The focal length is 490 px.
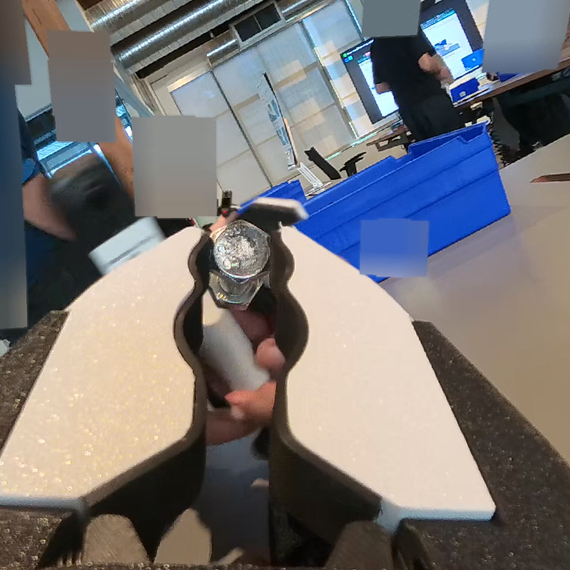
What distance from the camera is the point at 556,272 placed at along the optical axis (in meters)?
0.38

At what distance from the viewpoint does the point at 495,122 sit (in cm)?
387.1

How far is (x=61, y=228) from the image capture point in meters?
0.27

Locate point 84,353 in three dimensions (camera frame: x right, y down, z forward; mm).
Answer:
(-35, 11, 83)

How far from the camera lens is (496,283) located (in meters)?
0.41

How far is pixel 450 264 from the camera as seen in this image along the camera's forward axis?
0.50m

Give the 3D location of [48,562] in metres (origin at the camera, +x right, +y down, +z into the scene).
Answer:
(-0.028, 0.033, 0.057)

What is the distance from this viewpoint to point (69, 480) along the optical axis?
6.4 centimetres

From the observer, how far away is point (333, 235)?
1.710 ft

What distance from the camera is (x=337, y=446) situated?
2.90 inches

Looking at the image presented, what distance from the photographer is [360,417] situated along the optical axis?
0.08 m
